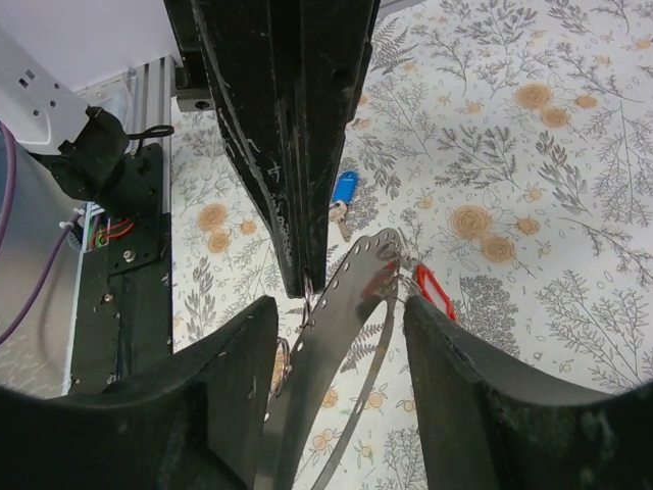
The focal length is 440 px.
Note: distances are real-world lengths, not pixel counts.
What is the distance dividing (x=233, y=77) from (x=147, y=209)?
0.48 meters

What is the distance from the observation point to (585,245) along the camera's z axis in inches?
15.68

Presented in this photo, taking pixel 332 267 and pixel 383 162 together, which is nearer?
pixel 332 267

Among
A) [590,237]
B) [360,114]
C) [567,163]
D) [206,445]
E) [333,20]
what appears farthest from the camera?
[360,114]

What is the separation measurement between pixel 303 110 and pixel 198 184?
0.47 m

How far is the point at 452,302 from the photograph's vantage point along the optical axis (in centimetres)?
40.9

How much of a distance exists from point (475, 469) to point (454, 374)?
18 millimetres

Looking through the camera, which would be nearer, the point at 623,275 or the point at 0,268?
the point at 623,275

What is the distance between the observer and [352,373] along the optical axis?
40.3 centimetres

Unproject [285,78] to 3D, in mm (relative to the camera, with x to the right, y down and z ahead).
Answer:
(-13, -52, 138)

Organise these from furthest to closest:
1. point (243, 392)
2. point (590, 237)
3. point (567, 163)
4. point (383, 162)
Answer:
point (383, 162) → point (567, 163) → point (590, 237) → point (243, 392)

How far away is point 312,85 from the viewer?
0.14 meters

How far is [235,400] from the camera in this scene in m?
0.09

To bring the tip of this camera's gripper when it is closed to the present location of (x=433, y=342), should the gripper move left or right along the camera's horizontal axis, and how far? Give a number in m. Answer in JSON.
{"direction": "right", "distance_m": 0.020}

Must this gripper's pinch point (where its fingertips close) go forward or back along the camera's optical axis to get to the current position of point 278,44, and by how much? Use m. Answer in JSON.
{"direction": "back", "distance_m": 0.018}

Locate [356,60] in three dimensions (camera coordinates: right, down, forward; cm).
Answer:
(0.9, -5.7, 13.7)

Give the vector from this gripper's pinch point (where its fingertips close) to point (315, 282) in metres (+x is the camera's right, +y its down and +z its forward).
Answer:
(-0.009, -0.006, 0.021)

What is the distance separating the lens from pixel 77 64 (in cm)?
74.5

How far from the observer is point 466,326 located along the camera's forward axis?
15.52 inches

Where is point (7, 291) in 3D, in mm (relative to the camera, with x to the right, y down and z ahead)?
(-414, 60, 583)

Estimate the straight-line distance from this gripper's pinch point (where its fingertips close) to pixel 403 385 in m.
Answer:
0.27

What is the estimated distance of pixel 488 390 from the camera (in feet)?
0.23

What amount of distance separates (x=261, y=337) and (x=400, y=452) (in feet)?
0.96

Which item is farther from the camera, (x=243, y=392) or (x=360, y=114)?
(x=360, y=114)

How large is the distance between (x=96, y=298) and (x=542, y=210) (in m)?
0.51

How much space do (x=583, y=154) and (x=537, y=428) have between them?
479mm

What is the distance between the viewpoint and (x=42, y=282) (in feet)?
1.85
